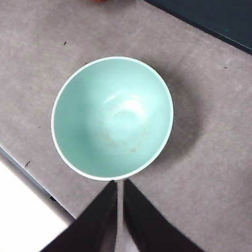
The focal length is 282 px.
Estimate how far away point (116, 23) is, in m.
0.352
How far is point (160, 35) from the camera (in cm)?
33.2
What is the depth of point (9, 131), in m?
0.359
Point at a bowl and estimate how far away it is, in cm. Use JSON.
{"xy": [112, 117], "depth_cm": 32.0}
